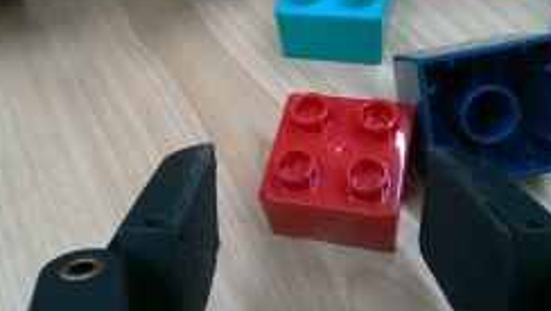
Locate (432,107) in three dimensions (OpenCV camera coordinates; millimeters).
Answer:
(37, -11, 116)

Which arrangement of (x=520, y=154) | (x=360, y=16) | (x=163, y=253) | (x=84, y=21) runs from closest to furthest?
(x=163, y=253), (x=520, y=154), (x=360, y=16), (x=84, y=21)

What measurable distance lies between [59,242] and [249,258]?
55 mm

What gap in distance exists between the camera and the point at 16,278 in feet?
0.434

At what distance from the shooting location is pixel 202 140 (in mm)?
148

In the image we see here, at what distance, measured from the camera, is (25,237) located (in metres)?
0.139

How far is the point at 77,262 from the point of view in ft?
0.224

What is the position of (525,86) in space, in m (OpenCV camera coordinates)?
(0.059, -0.016, 0.115)

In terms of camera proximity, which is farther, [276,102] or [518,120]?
[276,102]

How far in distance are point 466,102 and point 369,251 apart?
0.138 feet

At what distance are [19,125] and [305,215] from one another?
0.110 meters

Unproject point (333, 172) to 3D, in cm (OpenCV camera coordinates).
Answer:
(1.3, 0.4, 11.2)

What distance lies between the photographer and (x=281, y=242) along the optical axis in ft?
0.409

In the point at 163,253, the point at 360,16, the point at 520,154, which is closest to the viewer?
the point at 163,253

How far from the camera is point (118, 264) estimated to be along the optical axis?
0.068 m

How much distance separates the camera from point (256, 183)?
136mm

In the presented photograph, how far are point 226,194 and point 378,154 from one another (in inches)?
1.77

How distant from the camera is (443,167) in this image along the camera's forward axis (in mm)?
87

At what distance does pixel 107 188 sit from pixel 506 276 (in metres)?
0.112

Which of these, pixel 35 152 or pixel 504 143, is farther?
pixel 35 152

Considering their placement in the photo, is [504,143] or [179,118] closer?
[504,143]

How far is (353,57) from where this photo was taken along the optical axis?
153 millimetres

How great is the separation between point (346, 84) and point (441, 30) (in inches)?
1.43
